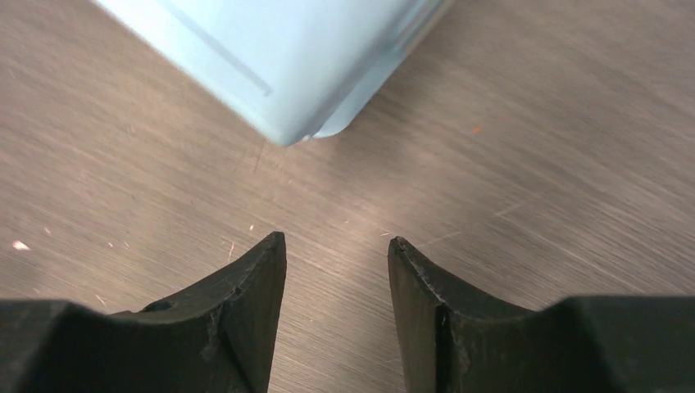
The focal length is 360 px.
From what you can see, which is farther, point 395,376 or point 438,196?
point 395,376

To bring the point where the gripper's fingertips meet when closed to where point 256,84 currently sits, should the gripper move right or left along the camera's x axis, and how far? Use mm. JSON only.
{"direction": "left", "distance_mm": 26}

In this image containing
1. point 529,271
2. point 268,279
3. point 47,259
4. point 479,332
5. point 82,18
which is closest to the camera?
point 479,332

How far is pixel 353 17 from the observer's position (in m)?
0.112

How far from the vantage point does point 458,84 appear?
0.192m

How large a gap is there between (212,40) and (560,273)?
23.8 centimetres

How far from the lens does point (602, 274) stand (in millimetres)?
226

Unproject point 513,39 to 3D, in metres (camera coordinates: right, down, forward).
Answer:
(0.088, -0.084, 0.182)

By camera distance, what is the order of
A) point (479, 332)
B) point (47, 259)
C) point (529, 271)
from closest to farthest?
point (479, 332) → point (529, 271) → point (47, 259)

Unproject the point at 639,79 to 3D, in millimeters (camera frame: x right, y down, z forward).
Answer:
(156, -64, 185)

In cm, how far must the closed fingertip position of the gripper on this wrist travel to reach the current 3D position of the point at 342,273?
9.6

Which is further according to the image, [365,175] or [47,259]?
[47,259]

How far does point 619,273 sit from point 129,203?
1.055 feet

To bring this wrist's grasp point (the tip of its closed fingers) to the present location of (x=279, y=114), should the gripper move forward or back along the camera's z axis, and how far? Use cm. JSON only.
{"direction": "back", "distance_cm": 3.0}

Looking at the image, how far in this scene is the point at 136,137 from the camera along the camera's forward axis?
21.5 centimetres

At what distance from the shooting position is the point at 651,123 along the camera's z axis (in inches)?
7.55

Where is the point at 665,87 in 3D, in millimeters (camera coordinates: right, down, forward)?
(170, -60, 185)

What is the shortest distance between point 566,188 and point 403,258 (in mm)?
149

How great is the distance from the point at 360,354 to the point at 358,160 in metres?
0.149

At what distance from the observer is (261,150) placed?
0.699 ft

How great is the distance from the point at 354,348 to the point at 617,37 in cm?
24.8

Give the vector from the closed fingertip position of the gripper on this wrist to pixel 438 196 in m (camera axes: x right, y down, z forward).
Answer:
(0.061, -0.020, 0.067)

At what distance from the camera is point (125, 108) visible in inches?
8.24

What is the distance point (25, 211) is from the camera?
23.9 centimetres

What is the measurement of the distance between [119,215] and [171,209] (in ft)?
0.125

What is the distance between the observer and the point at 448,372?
6.7 centimetres
